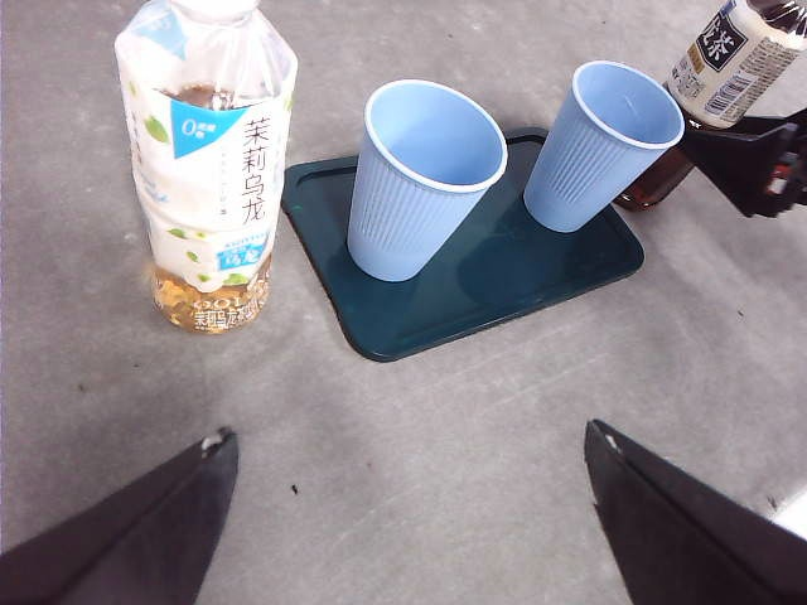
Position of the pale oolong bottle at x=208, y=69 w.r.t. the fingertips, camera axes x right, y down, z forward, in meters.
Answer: (-0.072, -0.111, 0.076)
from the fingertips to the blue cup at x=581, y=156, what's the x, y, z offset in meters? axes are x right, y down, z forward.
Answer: (0.114, -0.130, 0.269)
